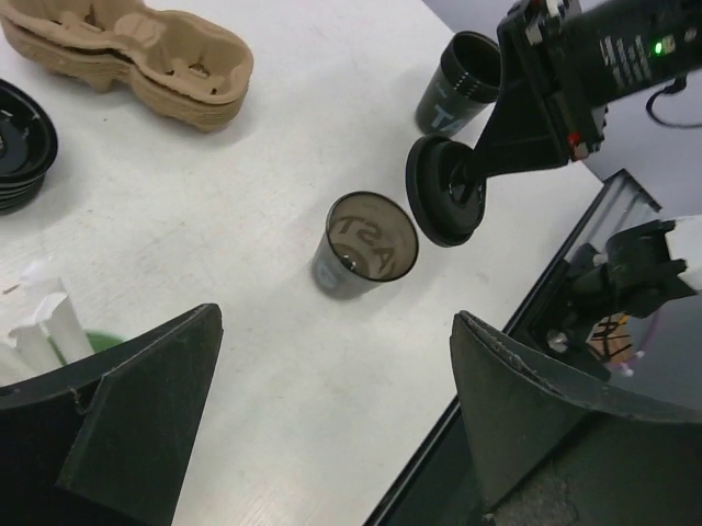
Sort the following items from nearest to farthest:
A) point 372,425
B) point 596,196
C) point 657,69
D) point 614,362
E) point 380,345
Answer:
point 657,69
point 372,425
point 380,345
point 614,362
point 596,196

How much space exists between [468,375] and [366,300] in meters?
0.332

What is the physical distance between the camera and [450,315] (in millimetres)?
488

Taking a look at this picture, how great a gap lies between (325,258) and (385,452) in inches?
7.48

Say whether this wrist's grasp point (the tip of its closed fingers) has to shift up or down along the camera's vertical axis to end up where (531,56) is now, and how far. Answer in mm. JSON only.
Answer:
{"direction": "up", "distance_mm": 141}

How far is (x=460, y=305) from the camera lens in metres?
0.498

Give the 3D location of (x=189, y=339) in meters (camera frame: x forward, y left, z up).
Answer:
(0.120, 0.045, -0.020)

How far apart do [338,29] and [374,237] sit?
36.5cm

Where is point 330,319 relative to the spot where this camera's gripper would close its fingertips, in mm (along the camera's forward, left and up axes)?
(284, 13, -34)

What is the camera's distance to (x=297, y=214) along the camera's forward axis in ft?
1.536

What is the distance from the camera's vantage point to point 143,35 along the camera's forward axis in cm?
39.6

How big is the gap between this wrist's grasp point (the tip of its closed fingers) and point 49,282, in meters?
0.108

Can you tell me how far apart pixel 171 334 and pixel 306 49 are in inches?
21.79

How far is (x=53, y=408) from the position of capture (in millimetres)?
67

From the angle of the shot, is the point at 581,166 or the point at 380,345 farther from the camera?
the point at 581,166

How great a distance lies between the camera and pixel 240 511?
0.342 m

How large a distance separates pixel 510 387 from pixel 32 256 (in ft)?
1.321

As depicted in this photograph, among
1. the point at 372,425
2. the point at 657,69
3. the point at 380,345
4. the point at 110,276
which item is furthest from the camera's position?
the point at 380,345

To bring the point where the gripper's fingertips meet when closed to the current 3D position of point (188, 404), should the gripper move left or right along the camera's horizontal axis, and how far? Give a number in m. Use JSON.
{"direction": "left", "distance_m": 0.040}

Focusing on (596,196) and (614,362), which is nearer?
(614,362)

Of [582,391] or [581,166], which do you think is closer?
[582,391]

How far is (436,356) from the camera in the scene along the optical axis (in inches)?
18.12

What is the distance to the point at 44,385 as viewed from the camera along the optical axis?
7.8cm

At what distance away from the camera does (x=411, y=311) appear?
1.545ft

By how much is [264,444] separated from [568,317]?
397mm

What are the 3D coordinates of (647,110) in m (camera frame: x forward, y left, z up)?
(0.647, -0.454, 0.240)

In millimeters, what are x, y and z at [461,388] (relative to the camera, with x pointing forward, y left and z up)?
(134, -35, -38)
